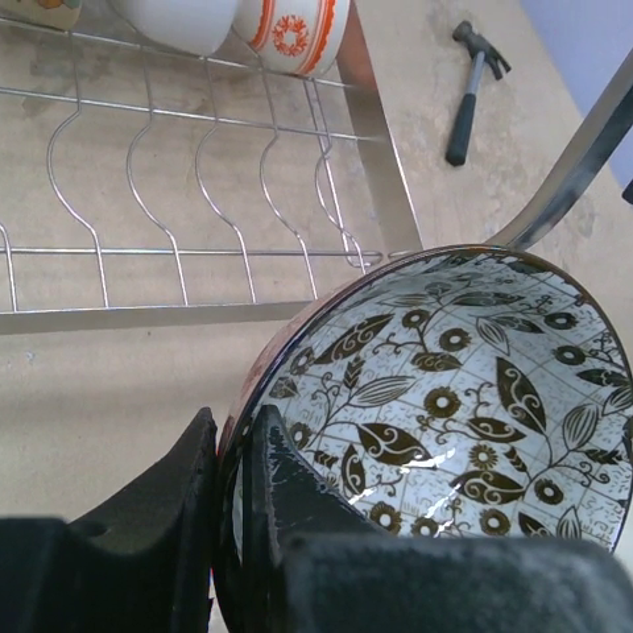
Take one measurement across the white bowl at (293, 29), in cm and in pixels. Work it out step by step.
True size ~ 5.9 cm
Edges: (241, 38), (342, 38)
Size in the image = 342 - 241 = 101 px
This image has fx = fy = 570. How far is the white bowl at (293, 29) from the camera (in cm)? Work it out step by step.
Depth = focal length * true size / size in the image = 570 * 5.9 / 101 = 33.3 cm
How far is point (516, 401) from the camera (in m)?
0.17
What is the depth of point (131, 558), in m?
0.06
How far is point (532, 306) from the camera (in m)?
0.15
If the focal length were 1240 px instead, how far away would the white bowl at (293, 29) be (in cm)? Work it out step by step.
Depth = focal length * true size / size in the image = 1240 * 5.9 / 101 = 72.4 cm
